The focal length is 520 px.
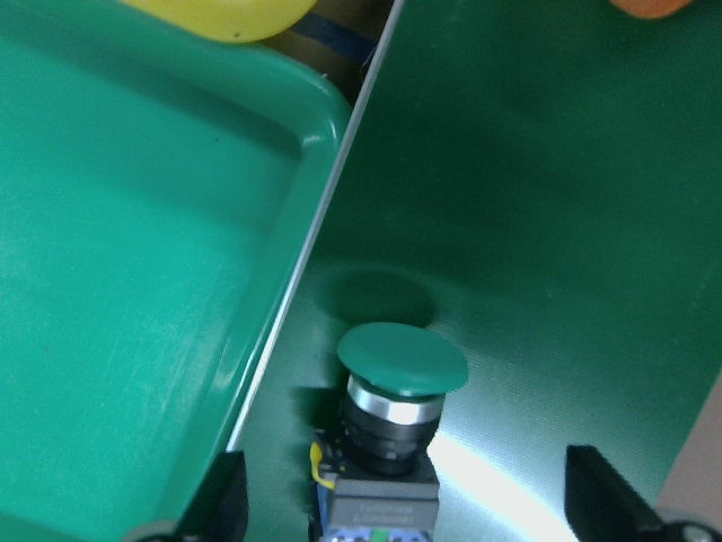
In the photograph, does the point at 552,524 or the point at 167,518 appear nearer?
the point at 552,524

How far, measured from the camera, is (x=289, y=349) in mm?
167

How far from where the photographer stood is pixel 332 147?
0.658ft

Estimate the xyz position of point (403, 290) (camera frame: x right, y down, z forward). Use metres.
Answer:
(0.013, 0.006, 0.167)

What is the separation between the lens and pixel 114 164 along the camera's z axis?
0.703ft

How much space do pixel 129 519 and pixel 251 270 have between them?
0.13 meters

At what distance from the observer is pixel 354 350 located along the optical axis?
158 mm

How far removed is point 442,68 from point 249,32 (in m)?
0.07

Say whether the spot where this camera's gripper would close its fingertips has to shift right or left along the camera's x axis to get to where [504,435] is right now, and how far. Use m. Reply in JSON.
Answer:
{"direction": "right", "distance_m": 0.037}

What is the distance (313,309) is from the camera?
16.6cm

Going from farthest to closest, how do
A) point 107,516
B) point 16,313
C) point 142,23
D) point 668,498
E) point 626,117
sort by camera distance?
point 668,498
point 107,516
point 16,313
point 142,23
point 626,117

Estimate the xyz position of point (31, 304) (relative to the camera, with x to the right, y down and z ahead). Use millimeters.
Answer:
(-141, 14, 221)

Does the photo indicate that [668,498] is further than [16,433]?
Yes

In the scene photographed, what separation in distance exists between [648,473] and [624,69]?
0.14m

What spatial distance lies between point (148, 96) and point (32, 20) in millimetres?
50

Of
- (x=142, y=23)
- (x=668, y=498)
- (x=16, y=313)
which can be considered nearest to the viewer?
(x=142, y=23)

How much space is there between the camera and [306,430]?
173mm

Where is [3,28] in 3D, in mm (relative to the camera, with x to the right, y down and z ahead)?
(-139, -94, 201)

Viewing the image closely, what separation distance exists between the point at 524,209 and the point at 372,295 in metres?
0.06

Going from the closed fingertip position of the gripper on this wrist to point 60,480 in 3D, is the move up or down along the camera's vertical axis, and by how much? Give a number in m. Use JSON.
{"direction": "down", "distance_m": 0.037}

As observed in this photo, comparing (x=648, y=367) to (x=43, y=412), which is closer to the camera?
(x=648, y=367)

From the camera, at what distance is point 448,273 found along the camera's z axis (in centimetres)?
16.8

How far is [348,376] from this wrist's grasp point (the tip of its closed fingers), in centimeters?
3.1

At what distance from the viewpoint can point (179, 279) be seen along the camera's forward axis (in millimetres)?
226

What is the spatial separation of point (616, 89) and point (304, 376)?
0.13 meters

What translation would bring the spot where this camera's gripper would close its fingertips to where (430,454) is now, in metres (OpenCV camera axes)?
(0.011, 0.005, 0.019)

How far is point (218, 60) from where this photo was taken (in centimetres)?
19.5
